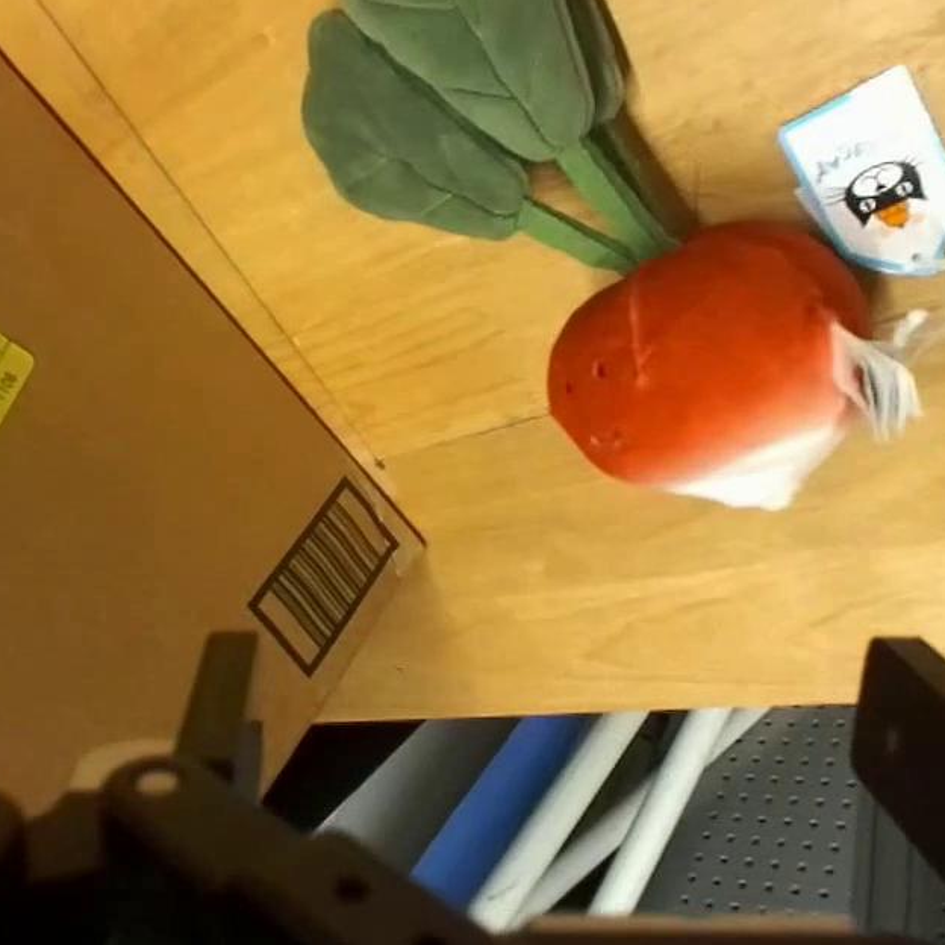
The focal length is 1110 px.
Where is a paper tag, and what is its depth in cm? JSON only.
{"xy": [883, 193], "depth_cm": 28.3}
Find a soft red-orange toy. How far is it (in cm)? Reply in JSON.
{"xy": [721, 367], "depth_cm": 26.5}
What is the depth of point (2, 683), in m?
0.34
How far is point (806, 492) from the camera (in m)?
0.36
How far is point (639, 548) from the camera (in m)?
0.41
